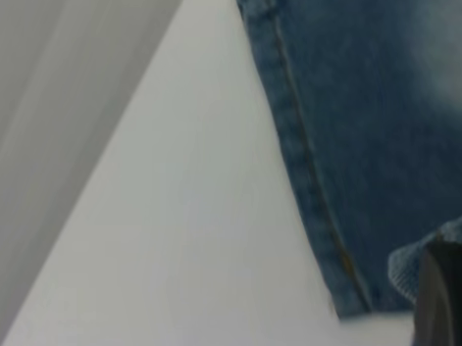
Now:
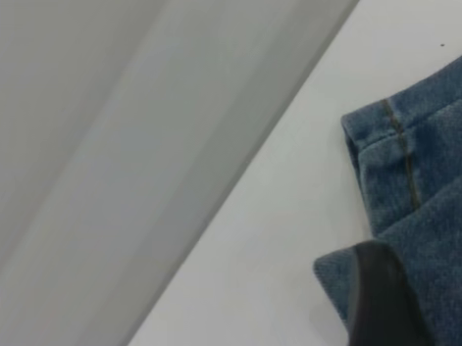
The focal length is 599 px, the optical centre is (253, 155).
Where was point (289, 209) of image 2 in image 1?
[204, 53]
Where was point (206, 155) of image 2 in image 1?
[150, 28]
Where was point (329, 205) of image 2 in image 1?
[227, 46]
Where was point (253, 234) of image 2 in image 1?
[184, 73]
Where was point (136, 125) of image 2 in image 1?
[100, 14]
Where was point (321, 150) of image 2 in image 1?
[220, 13]
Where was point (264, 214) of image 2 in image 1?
[189, 59]
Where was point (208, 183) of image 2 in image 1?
[153, 47]
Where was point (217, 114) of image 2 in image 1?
out of view
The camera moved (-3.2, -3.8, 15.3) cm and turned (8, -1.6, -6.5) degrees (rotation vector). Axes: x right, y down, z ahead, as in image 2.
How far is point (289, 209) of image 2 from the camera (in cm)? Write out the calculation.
In image 1: (204, 53)
Lens distortion: small
Corrected for the turn = (204, 53) rotated by (-8, 1.6, 6.5) degrees = (228, 134)
Shift in y = 134 - 209 = -75 px
Pixels from centre = 134 - 155 = -21 px
Depth = (focal length * move down - pixels from centre * move ahead) / shift = (599 * (-3.8) - (-21) * 15.3) / (-75) = (-2276.2 - (-321.3)) / (-75) = -1954.9 / (-75) = 26.1 cm
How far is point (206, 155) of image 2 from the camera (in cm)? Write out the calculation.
In image 1: (150, 28)
Lens distortion: small
Corrected for the turn = (150, 28) rotated by (-8, 1.6, 6.5) degrees = (179, 104)
Shift in y = 104 - 155 = -51 px
Pixels from centre = 104 - 155 = -51 px
Depth = (focal length * move down - pixels from centre * move ahead) / shift = (599 * (-3.8) - (-51) * 15.3) / (-51) = (-2276.2 - (-780.3)) / (-51) = -1495.9 / (-51) = 29.3 cm
